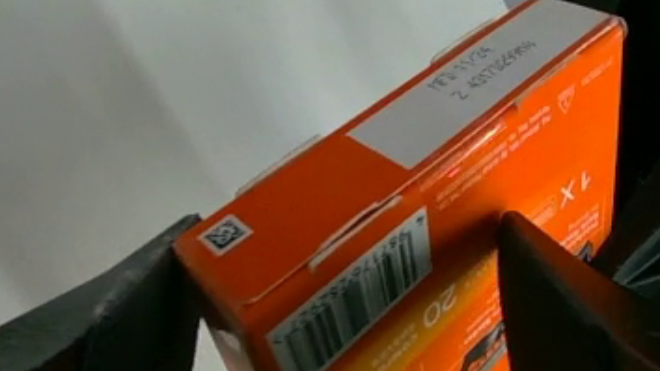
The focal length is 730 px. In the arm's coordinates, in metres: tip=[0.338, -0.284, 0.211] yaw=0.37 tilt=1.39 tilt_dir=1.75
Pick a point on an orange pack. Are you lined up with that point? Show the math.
Orange pack: pixel (345, 274)
Going straight down, the gripper lands at: (345, 230)
Offset right in the picture ≈ -0.018 m
Offset up in the picture ≈ -0.017 m
Picture right, in the arm's axes = (cos(yaw), sin(yaw)) = (cos(0.37), sin(0.37)) = (0.932, 0.362)
Picture up, in the arm's axes = (-sin(yaw), cos(yaw)) = (-0.362, 0.932)
Move = offset right × picture right + offset up × picture up = -0.018 × (0.932, 0.362) + (-0.017) × (-0.362, 0.932) = (-0.011, -0.022) m
Target = tip + move = (0.338, -0.284) + (-0.011, -0.022) = (0.327, -0.306) m
Length of the move = √((-0.011)² + (-0.022)²) = 0.025 m
Lined up (within 0.02 m)? 0.025 ≥ 0.02, so no
